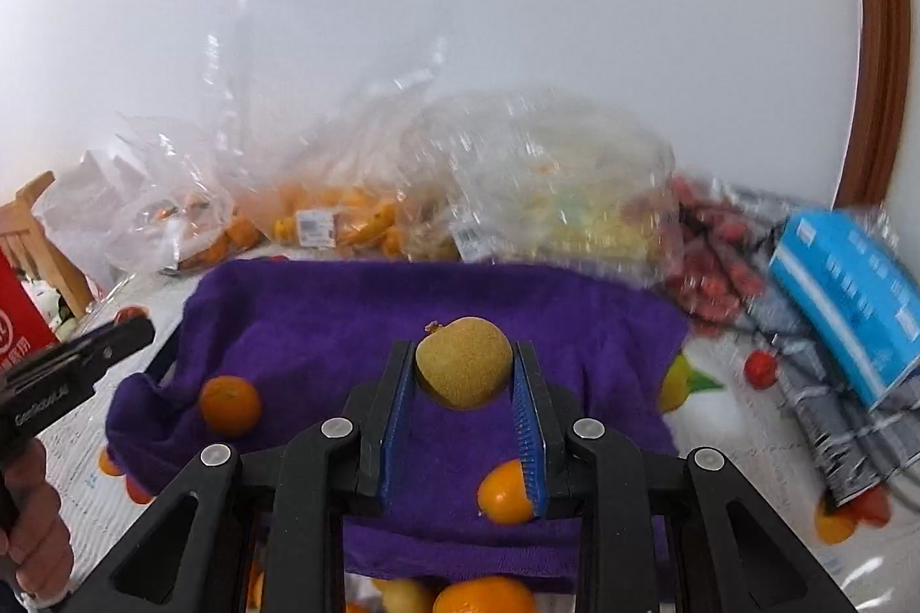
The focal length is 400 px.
<question>Does the pale yellow fruit at <463, 360> measure less than 0.6 in from side to side? True or false?</question>
<answer>false</answer>
<question>depth from camera for the pale yellow fruit at <463, 360>
(in inches) Answer in a sentence.</question>
<answer>It's 4.2 in away.</answer>
